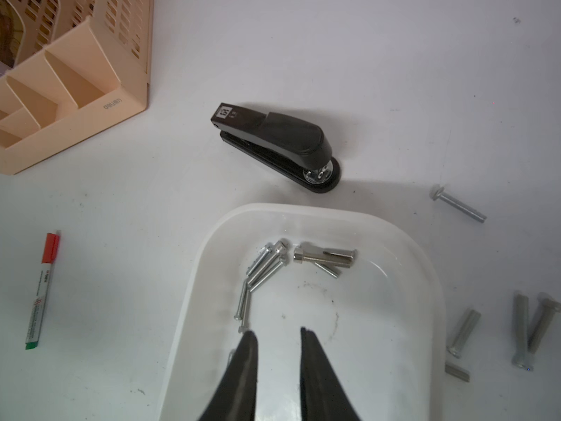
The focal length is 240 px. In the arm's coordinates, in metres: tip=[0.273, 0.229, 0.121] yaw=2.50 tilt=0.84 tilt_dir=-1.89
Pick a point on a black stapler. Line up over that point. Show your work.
Black stapler: at (286, 142)
Going straight down, the gripper lands at: (318, 318)
Offset right in the picture: about -0.010 m
Offset up in the picture: about 0.126 m
Picture right, in the arm's axes = (cos(yaw), sin(yaw)) = (cos(2.50), sin(2.50)) = (-0.801, 0.598)
Picture up, in the arm's axes = (-sin(yaw), cos(yaw)) = (-0.598, -0.801)
Move = offset right * picture right + offset up * picture up = -0.010 * (-0.801, 0.598) + 0.126 * (-0.598, -0.801) = (-0.067, -0.107) m
Target = tip + move = (0.273, 0.229) + (-0.067, -0.107) = (0.206, 0.122) m
Distance to move = sqrt((-0.067)^2 + (-0.107)^2) = 0.126 m
Lined up to begin with (within 0.02 m)? 0.126 >= 0.02, so no
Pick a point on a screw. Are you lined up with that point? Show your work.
Screw: at (438, 190)
Going straight down, the gripper lands at: (318, 318)
Offset right in the picture: about 0.104 m
Offset up in the picture: about 0.095 m
Picture right, in the arm's axes = (cos(yaw), sin(yaw)) = (cos(2.50), sin(2.50)) = (-0.801, 0.598)
Picture up, in the arm's axes = (-sin(yaw), cos(yaw)) = (-0.598, -0.801)
Move = offset right * picture right + offset up * picture up = 0.104 * (-0.801, 0.598) + 0.095 * (-0.598, -0.801) = (-0.140, -0.014) m
Target = tip + move = (0.273, 0.229) + (-0.140, -0.014) = (0.133, 0.215) m
Distance to move = sqrt((-0.140)^2 + (-0.014)^2) = 0.141 m
Lined up (within 0.02 m)? 0.141 >= 0.02, so no
